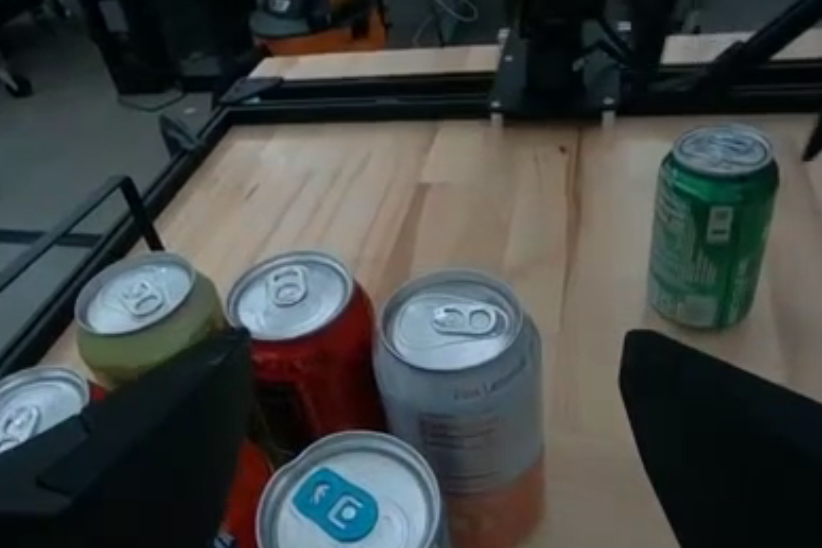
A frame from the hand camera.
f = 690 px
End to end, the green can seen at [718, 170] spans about 0.127 m.
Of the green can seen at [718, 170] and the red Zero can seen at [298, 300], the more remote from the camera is the green can.
